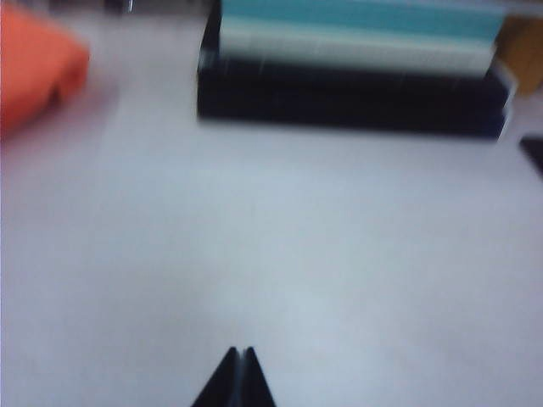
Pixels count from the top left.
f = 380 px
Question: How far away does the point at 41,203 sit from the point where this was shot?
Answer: 27.0 cm

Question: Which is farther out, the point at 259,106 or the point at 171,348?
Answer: the point at 259,106

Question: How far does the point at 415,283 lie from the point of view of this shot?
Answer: 24.8 cm

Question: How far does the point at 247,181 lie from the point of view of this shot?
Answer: 30.5 cm

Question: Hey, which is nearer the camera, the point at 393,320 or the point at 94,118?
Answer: the point at 393,320

